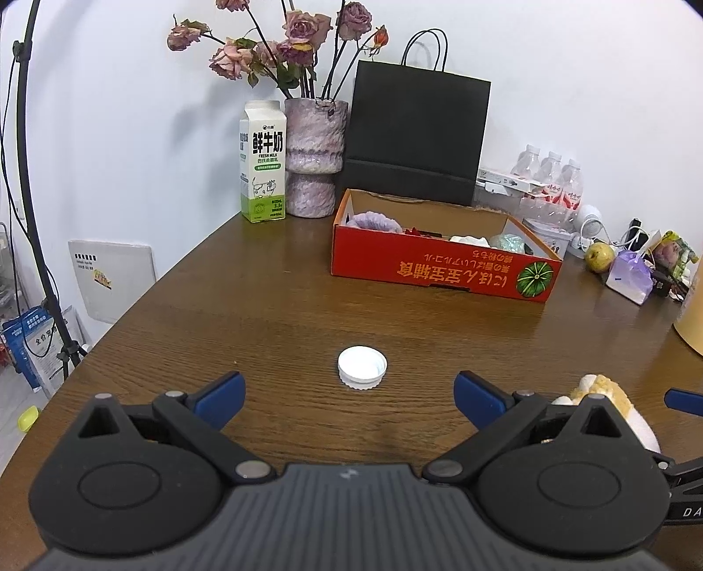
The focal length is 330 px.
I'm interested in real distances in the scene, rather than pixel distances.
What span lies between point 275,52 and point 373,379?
0.579 m

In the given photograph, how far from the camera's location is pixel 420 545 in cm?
3.9

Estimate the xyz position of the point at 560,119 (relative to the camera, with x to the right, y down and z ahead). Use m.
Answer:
(0.488, -0.403, 0.564)

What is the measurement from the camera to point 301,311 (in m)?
0.353

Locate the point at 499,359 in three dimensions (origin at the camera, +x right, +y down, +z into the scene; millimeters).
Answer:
(154, 68, 307)

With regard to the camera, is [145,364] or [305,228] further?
[305,228]

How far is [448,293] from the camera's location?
1.370 feet

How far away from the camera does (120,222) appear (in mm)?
794

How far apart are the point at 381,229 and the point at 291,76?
0.343 meters

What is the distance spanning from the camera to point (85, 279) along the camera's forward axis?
900mm

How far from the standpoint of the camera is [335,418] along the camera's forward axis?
23.4 cm

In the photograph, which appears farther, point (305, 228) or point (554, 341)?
point (305, 228)

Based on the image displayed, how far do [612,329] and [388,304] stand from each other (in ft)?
1.165

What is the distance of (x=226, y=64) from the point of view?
390mm

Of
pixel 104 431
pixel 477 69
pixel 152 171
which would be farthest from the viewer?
pixel 152 171

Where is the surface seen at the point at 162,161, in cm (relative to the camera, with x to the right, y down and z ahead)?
(-48.6, -34.2, 70.0)

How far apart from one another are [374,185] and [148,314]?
1.467ft

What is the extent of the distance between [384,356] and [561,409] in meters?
0.194

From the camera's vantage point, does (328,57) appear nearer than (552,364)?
No

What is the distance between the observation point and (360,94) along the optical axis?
20.25 inches

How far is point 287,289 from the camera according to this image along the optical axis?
39.1 centimetres

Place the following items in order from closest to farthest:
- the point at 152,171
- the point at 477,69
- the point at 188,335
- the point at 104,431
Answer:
the point at 104,431, the point at 188,335, the point at 477,69, the point at 152,171

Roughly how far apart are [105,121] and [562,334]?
45.16 inches
